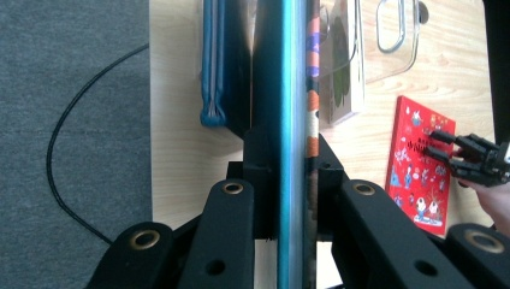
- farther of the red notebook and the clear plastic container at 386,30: the red notebook
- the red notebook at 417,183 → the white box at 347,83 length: 31 cm
